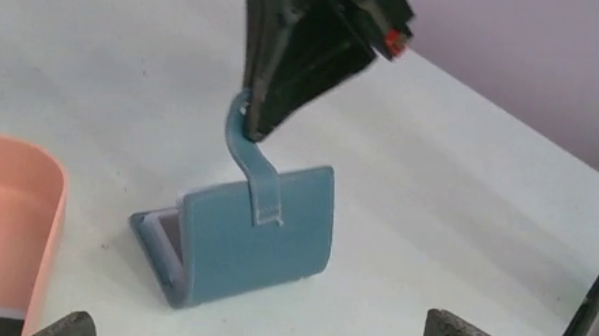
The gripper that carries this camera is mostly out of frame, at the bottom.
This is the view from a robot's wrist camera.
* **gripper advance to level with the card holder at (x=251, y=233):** 14 centimetres
